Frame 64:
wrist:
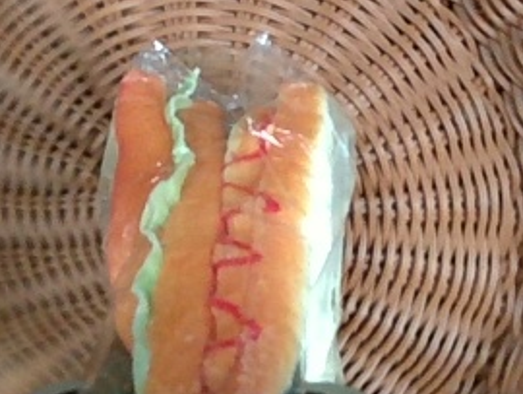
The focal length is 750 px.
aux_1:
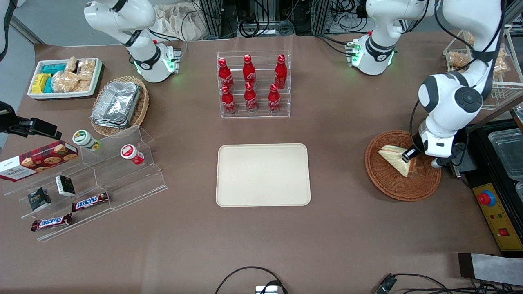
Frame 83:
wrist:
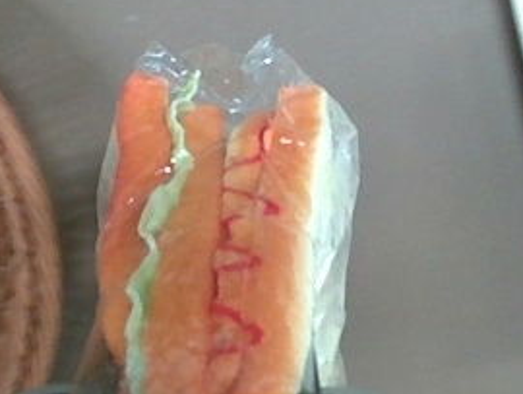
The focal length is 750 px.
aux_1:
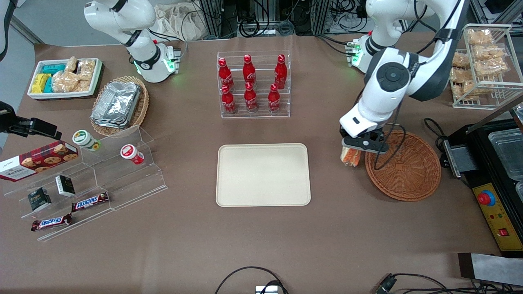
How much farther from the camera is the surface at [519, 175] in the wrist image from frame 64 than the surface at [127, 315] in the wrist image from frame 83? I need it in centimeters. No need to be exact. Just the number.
13
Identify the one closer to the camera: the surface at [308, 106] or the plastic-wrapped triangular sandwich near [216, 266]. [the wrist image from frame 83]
plastic-wrapped triangular sandwich near [216, 266]
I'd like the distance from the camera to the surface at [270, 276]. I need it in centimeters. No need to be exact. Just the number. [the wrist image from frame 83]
12
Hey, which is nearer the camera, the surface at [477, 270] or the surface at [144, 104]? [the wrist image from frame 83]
surface at [144, 104]
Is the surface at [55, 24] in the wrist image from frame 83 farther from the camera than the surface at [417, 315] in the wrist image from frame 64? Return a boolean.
True
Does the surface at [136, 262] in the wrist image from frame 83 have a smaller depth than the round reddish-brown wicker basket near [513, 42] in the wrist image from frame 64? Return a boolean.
True
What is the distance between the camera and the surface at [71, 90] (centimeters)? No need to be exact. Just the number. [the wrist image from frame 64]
25
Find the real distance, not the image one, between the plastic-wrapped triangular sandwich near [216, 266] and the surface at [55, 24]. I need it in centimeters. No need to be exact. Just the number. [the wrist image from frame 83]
27
